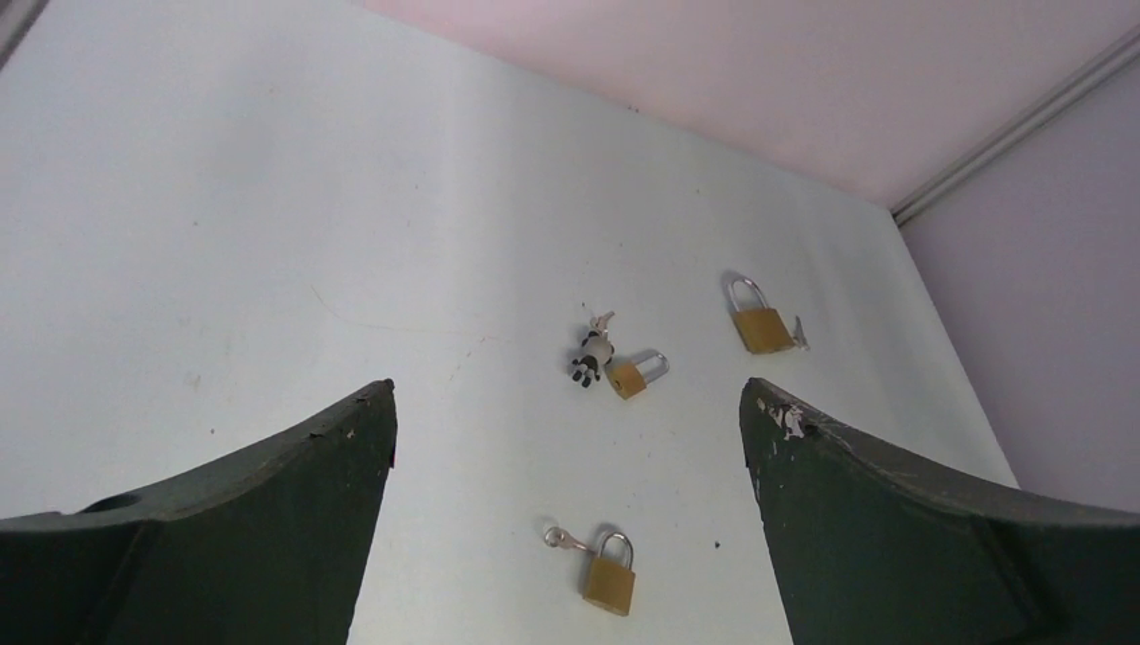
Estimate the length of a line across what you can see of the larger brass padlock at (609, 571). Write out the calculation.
Physical span ≈ 3.5 cm
Edges: (590, 566), (634, 578)
Span in pixels = sqrt((634 - 590)^2 + (578 - 566)^2) = 46 px
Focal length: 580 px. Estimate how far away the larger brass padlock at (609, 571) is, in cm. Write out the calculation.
Depth = focal length * physical span / span in pixels = 580 * 3.5 / 46 = 44.1 cm
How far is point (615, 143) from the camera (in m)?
0.723
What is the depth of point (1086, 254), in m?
0.775
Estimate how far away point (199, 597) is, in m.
0.071
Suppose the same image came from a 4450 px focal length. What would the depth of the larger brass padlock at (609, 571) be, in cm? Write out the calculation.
Depth = focal length * physical span / span in pixels = 4450 * 3.5 / 46 = 338.6 cm
